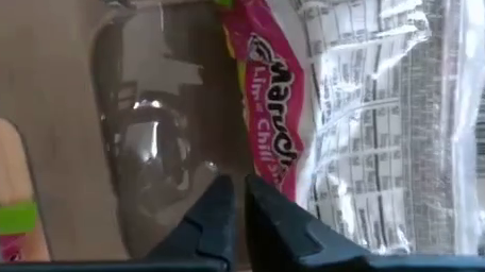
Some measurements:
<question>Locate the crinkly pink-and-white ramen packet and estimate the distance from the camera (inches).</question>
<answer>x=373, y=107, 4.6 in</answer>
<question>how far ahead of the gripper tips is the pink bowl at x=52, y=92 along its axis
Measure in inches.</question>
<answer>I don't see the pink bowl anywhere in the frame.</answer>
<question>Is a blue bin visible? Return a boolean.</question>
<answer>false</answer>
